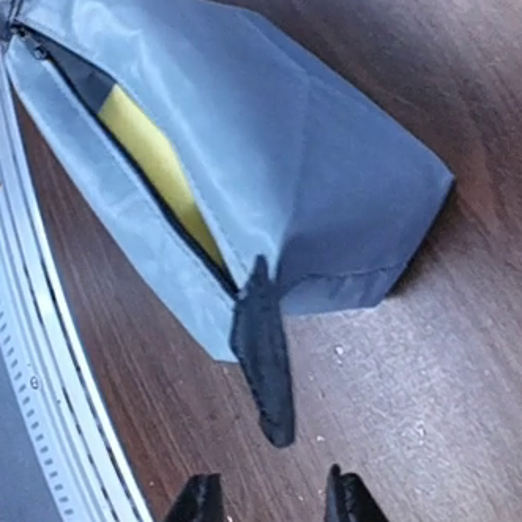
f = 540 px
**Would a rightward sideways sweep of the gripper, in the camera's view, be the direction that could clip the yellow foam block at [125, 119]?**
No

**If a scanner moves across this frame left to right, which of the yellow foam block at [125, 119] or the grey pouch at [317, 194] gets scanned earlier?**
The yellow foam block

